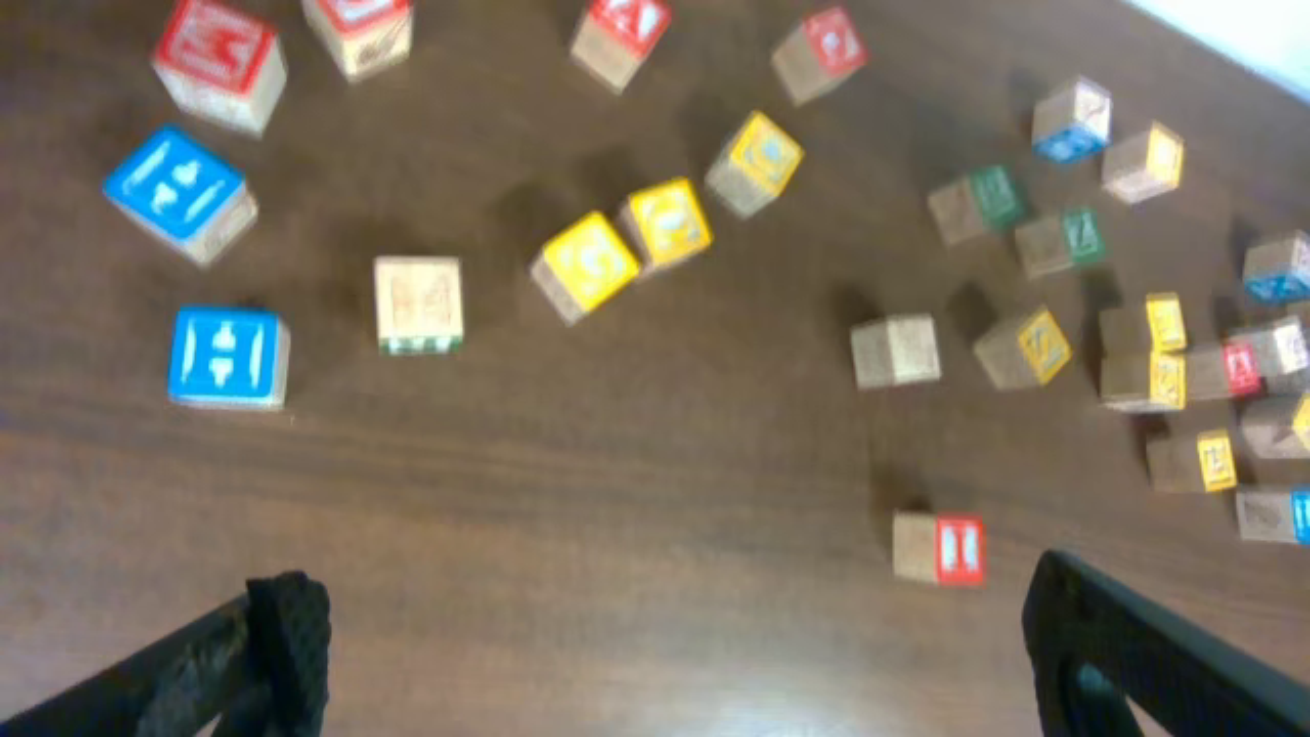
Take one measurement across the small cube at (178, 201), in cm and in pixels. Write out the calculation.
True size ≈ 3.4 cm
Edges: (155, 236), (212, 153)
Size in pixels = √((212 − 155)² + (236 − 153)²) = 101 px
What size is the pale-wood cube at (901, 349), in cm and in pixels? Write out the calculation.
True size ≈ 4.0 cm
Edges: (855, 355), (936, 345)
Size in pixels = √((936 − 855)² + (355 − 345)²) = 82 px
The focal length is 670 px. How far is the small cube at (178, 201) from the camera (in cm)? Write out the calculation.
Depth = focal length × true size / size in pixels = 670 × 3.4 / 101 = 22.6 cm
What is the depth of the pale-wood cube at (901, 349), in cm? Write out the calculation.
Depth = focal length × true size / size in pixels = 670 × 4.0 / 82 = 32.7 cm
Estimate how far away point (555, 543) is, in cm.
28.4
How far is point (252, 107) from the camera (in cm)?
24.4
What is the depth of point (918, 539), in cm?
33.2
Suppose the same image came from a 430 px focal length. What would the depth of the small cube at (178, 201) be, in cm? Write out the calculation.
Depth = focal length × true size / size in pixels = 430 × 3.4 / 101 = 14.5 cm
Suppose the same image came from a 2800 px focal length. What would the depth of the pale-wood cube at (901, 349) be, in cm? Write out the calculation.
Depth = focal length × true size / size in pixels = 2800 × 4.0 / 82 = 136.6 cm
